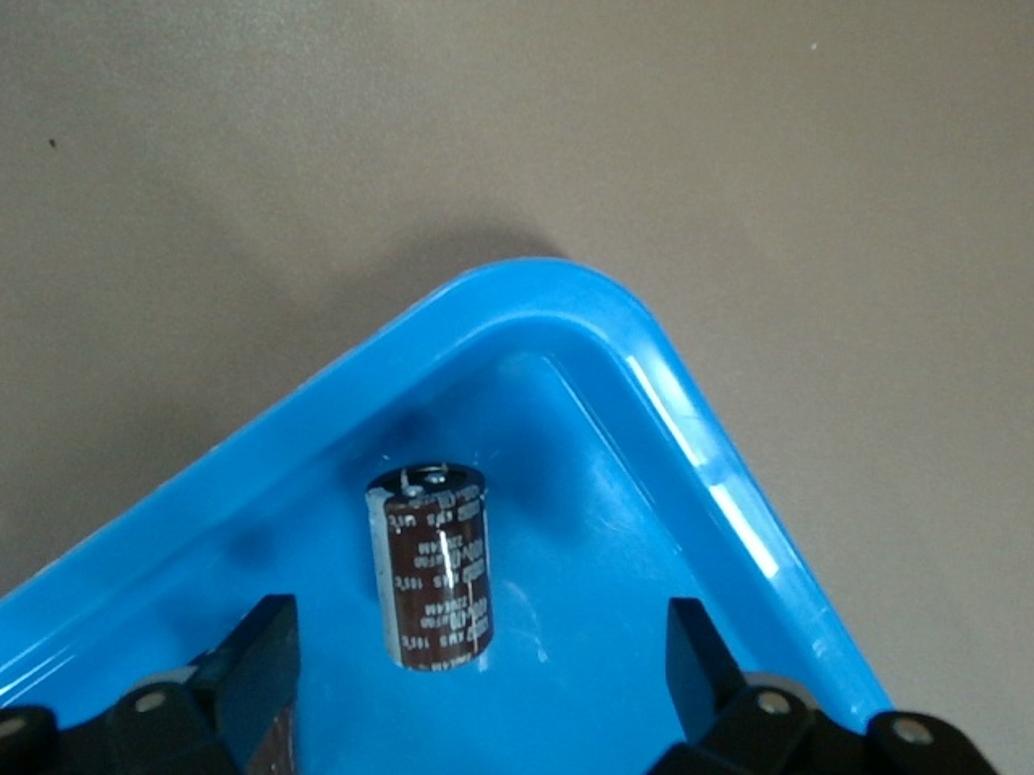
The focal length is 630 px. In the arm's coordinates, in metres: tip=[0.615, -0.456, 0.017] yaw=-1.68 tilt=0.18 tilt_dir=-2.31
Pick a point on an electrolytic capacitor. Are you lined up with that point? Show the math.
Electrolytic capacitor: at (432, 564)
Spot straight below the gripper: (482, 631)
Offset right in the image ≈ -0.012 m
Offset up in the image ≈ 0.024 m
Image right, in the arm's axes = (cos(yaw), sin(yaw)) = (cos(-1.68), sin(-1.68)) = (-0.109, -0.994)
Image up, in the arm's axes = (-sin(yaw), cos(yaw)) = (0.994, -0.109)
Move = offset right × image right + offset up × image up = -0.012 × (-0.109, -0.994) + 0.024 × (0.994, -0.109) = (0.025, 0.009) m
Target = tip + move = (0.615, -0.456) + (0.025, 0.009) = (0.640, -0.447) m
Length of the move = √(0.025² + 0.009²) = 0.027 m
Lined up (within 0.02 m)? 0.027 ≥ 0.02, so no
